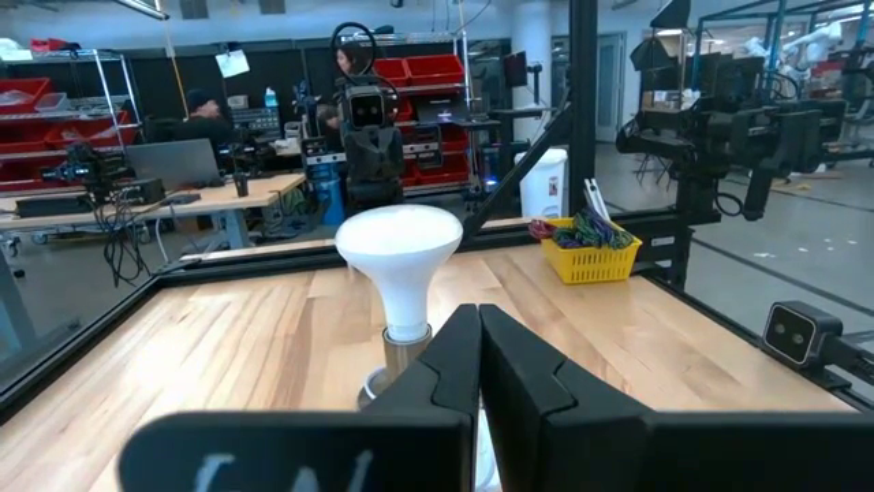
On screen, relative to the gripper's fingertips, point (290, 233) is higher.
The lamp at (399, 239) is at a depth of 11.9 in.
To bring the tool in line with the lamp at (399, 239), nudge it left.
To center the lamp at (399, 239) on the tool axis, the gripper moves 1.5 in left and 1.6 in down.
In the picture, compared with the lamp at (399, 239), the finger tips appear lower.
